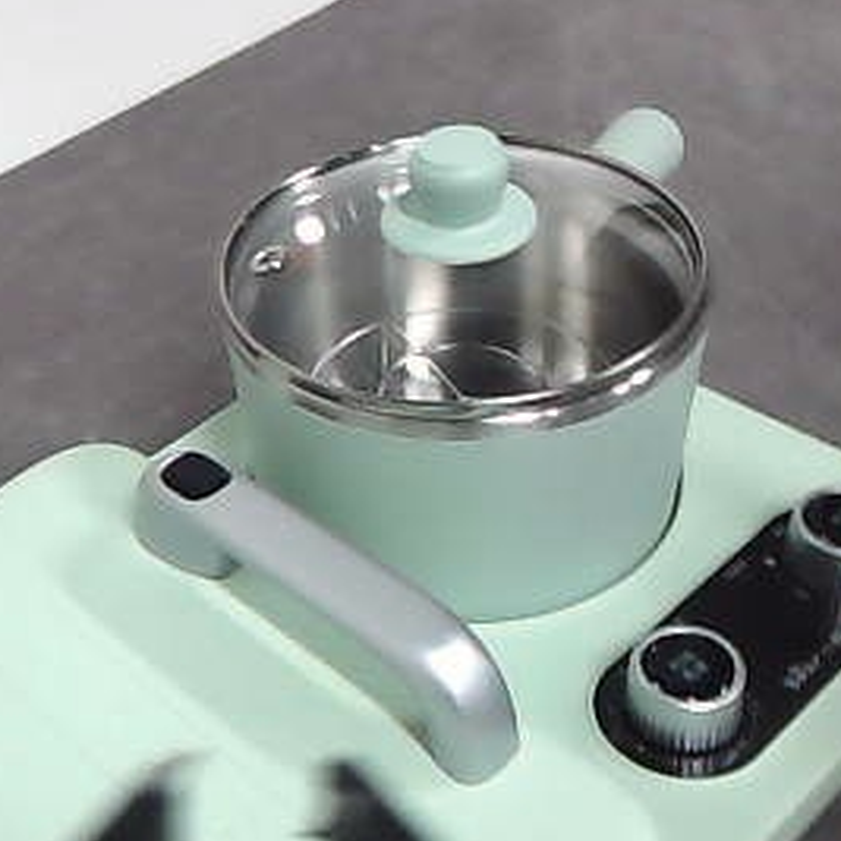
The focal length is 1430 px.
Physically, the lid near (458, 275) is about 152mm in length.
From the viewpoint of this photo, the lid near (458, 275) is 459mm away.
